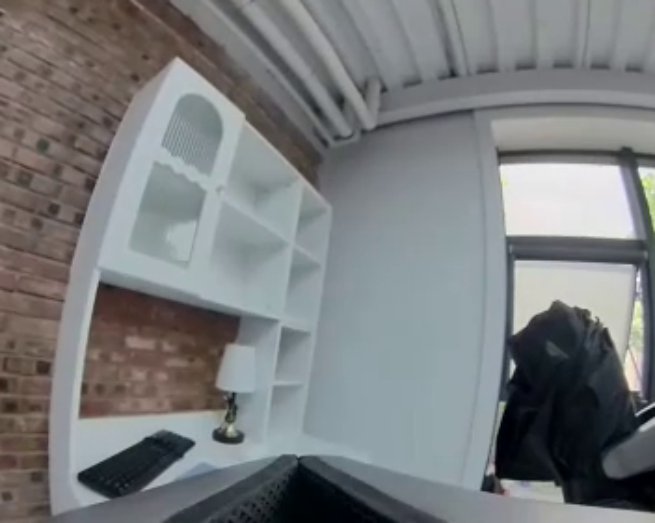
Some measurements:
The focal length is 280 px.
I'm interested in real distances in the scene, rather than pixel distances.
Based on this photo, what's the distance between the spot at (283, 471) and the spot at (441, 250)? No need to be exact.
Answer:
5 ft
